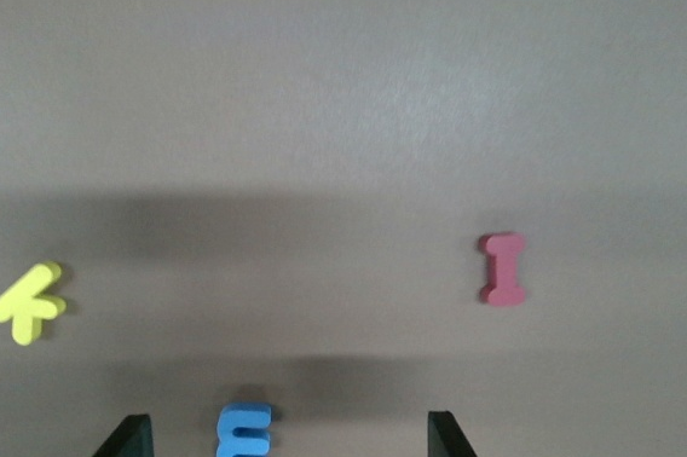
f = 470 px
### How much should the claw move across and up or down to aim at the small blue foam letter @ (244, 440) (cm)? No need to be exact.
left 2, then down 3

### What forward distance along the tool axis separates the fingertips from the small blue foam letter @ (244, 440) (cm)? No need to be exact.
4

